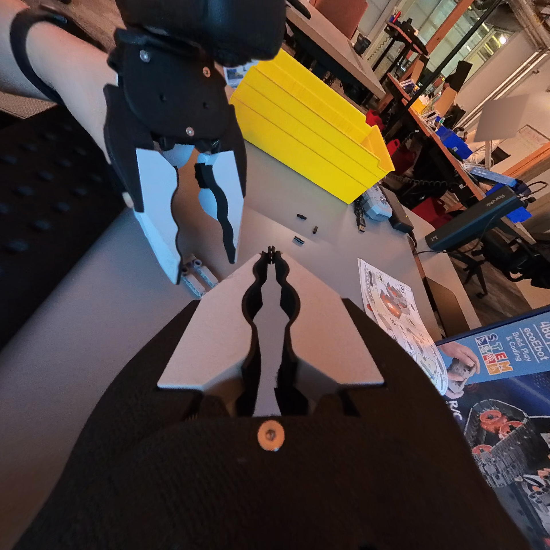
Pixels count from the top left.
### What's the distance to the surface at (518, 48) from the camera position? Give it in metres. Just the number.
4.809

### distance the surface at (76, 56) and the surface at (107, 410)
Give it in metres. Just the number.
0.241

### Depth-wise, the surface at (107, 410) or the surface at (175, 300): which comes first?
surface at (107, 410)

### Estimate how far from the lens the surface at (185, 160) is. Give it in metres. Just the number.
0.206

